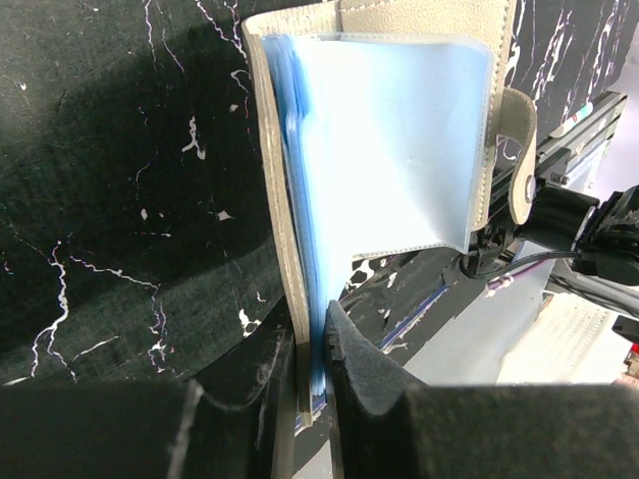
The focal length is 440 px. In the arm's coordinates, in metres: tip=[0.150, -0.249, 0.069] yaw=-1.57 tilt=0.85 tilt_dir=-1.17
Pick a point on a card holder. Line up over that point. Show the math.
Card holder: pixel (355, 20)
Spot straight below the gripper: (212, 240)
Error right in the image: about 0.031 m
Error up in the image: about 0.082 m
Image right, in the arm's axes = (cos(yaw), sin(yaw)) = (cos(-1.57), sin(-1.57)) = (0.001, -1.000)
Image up, in the arm's axes = (-sin(yaw), cos(yaw)) = (1.000, 0.001)
Move = error right * image right + error up * image up = 0.031 * (0.001, -1.000) + 0.082 * (1.000, 0.001) = (0.082, -0.031) m
New position = tip + move = (0.150, -0.249) + (0.082, -0.031) = (0.232, -0.280) m
Distance to move = sqrt(0.082^2 + (-0.031)^2) = 0.088 m
Lined up already (within 0.02 m)? 0.088 >= 0.02, so no
